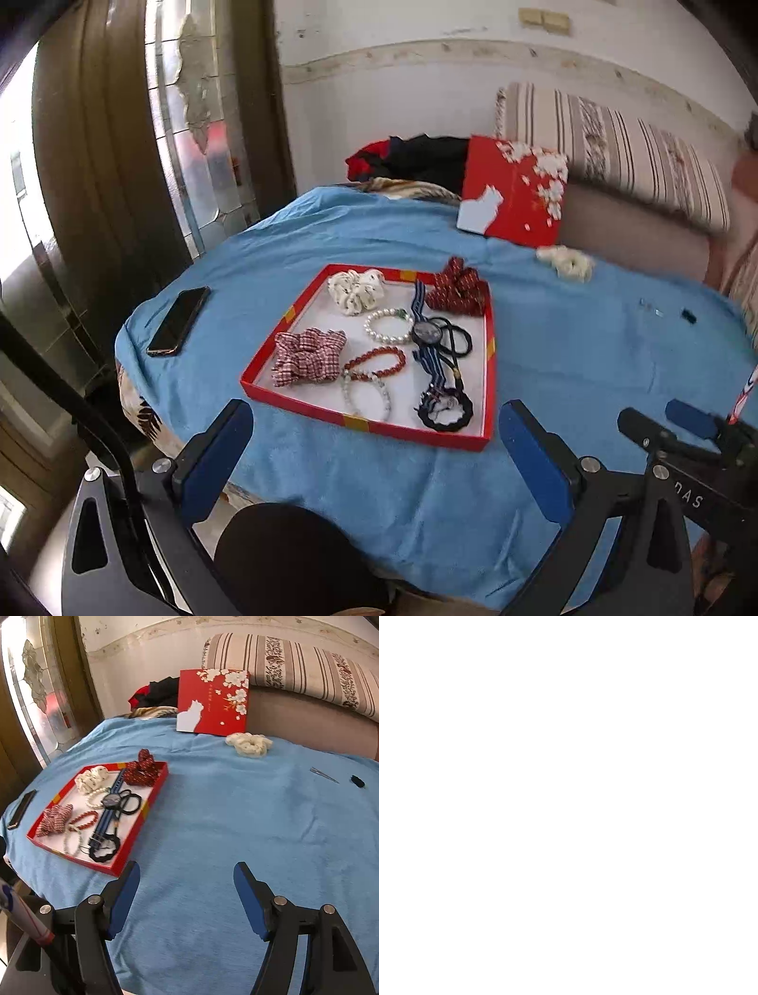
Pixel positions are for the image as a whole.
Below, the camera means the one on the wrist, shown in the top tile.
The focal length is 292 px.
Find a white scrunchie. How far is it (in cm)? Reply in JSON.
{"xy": [359, 291], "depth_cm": 39.3}
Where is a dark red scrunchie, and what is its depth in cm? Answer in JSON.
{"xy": [457, 286], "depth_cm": 39.7}
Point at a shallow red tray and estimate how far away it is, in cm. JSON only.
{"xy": [488, 375], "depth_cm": 30.6}
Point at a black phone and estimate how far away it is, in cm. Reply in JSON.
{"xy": [177, 322], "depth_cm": 41.3}
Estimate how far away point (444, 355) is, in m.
0.34
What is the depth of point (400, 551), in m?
0.19
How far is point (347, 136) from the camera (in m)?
1.02
